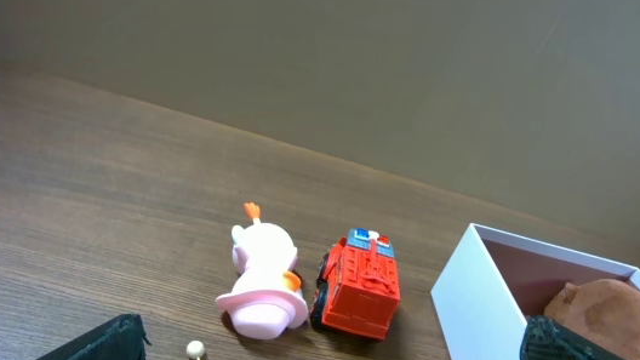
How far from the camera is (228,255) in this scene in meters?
0.37

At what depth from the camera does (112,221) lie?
36.3 centimetres

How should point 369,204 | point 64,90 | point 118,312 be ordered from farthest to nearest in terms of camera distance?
point 64,90
point 369,204
point 118,312

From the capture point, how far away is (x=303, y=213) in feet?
1.52

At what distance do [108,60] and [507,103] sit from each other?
1.913 ft

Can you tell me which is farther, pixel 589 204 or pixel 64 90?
pixel 589 204

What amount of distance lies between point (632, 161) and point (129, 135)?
0.74 metres

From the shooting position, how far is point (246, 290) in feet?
0.91

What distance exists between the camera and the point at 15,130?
44.4cm

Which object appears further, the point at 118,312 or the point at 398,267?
the point at 398,267

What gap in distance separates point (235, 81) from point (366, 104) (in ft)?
0.64

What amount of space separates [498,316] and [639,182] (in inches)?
20.81

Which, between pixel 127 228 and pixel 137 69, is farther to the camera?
pixel 137 69

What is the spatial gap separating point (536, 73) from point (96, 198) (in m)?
0.57

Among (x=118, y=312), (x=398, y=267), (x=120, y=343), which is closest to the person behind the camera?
(x=120, y=343)

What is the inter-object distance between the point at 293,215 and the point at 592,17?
0.47 meters

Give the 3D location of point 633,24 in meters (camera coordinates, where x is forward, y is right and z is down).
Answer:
(0.508, 0.416, -0.206)

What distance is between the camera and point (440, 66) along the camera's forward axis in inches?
21.75

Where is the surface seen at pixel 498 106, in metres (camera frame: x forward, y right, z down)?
(0.573, 0.264, -0.109)

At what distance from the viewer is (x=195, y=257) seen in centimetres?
35.2

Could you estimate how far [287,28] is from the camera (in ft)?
1.79

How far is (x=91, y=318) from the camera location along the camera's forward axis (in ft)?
0.90

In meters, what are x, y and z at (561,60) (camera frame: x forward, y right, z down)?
(0.536, 0.337, -0.167)
